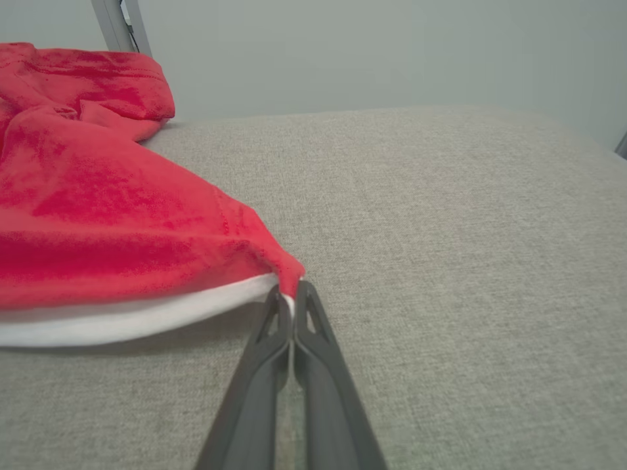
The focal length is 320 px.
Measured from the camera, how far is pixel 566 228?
163 millimetres

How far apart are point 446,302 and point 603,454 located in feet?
0.200

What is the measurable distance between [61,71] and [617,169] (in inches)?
15.23

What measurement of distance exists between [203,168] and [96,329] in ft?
0.401

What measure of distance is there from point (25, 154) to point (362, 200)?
0.173m

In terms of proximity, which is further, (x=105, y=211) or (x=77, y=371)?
(x=105, y=211)

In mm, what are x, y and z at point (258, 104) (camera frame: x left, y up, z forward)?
(98, 229, 583)

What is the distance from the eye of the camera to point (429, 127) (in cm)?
26.0

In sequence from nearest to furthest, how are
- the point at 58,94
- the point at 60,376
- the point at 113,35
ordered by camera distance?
the point at 60,376, the point at 58,94, the point at 113,35

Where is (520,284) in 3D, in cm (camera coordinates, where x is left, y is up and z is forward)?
(-8.3, -2.0, 13.4)

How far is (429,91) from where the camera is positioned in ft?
1.999

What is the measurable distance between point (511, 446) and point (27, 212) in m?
0.199

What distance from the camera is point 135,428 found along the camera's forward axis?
0.086 meters

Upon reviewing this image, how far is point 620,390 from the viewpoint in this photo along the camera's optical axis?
10.3 centimetres

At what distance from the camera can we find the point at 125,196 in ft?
0.439

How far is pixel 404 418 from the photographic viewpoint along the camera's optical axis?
0.309 feet

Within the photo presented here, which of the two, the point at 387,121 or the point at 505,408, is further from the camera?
the point at 387,121

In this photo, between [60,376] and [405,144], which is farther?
[405,144]

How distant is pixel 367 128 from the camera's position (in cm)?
25.8

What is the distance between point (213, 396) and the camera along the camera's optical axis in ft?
0.308

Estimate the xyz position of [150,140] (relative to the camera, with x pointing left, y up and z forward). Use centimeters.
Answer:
(12.4, 7.2, 24.2)

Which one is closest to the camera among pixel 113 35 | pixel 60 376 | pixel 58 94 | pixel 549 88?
pixel 60 376

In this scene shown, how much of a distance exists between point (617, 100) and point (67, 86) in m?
0.891
